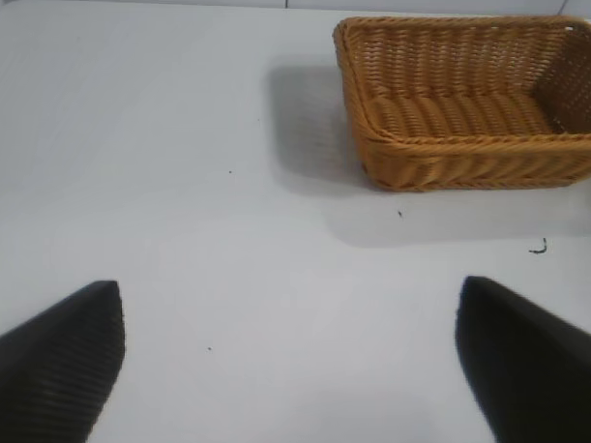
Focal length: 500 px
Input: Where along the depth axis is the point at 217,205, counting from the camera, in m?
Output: 0.458
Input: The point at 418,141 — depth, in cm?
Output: 39.6
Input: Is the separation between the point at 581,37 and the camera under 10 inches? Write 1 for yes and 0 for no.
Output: 0
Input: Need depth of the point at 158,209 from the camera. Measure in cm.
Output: 45.2
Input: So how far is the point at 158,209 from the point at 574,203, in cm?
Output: 39.7
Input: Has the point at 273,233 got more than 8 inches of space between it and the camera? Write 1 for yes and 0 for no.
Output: 1
